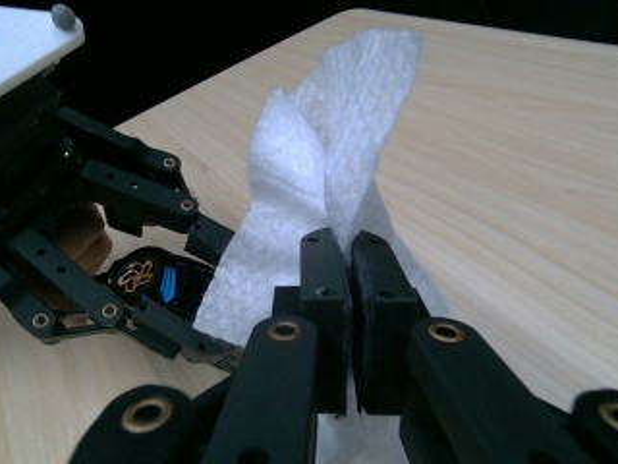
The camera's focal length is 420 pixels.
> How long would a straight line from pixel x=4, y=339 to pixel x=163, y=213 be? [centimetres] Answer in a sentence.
I'd say 16.3 cm.
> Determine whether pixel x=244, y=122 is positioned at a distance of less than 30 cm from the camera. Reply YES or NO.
NO
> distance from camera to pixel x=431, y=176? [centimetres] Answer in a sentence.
The depth is 27.5 cm.
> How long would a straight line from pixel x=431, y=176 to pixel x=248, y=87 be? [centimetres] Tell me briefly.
Around 24.4 cm, point to point.
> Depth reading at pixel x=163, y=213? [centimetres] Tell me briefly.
Estimated at 17.8 cm.
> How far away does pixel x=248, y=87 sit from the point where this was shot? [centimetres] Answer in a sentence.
Its depth is about 43.6 cm.
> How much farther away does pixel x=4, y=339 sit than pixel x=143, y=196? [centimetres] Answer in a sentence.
Pixel x=4, y=339 is 7.8 cm farther back.
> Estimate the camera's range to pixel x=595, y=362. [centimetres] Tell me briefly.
Around 17.3 cm.
